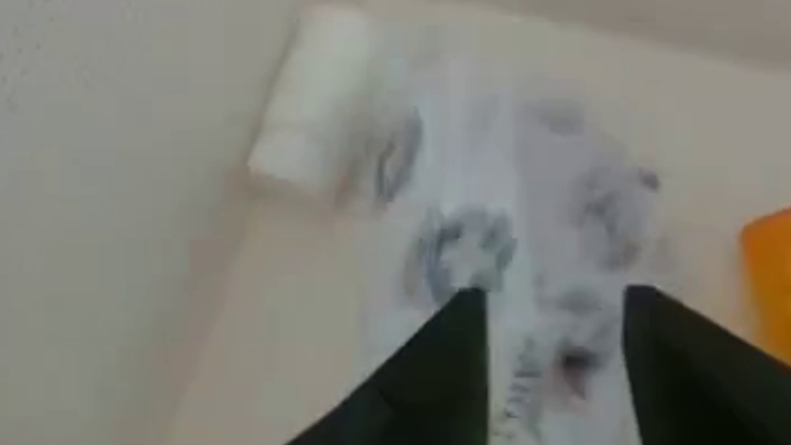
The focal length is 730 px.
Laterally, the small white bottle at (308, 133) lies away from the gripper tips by 0.07 metres to the left.
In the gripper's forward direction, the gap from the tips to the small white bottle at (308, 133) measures 0.16 metres.
